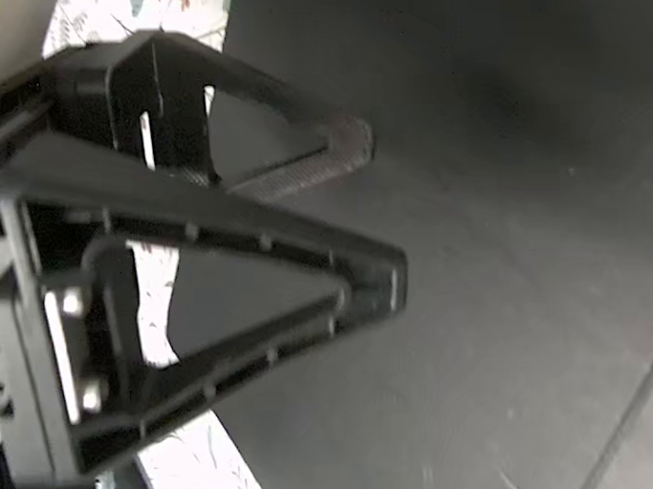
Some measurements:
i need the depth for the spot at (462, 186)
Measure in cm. approximately 19.9 cm
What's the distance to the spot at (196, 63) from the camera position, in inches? approximately 8.7 in
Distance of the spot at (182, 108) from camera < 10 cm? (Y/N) N
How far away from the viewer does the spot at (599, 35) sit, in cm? approximately 16.2 cm
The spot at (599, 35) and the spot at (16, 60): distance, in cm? approximately 14.9 cm
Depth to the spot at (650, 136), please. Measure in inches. approximately 6.0 in
